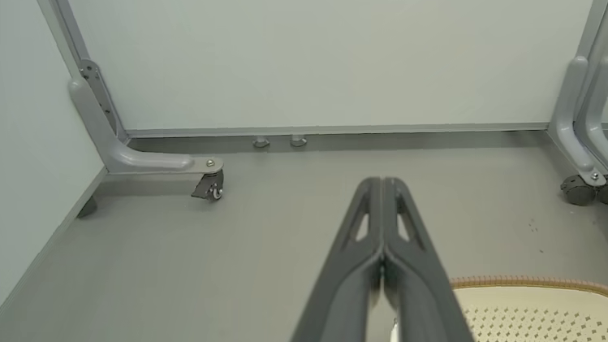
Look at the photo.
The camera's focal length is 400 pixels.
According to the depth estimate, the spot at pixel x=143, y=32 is 78 centimeters from the camera.
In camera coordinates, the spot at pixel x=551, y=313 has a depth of 45 centimeters.
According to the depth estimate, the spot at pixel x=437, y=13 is 71 centimeters from the camera.
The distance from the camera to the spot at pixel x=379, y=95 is 82 centimeters.
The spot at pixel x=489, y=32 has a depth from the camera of 72 centimeters.
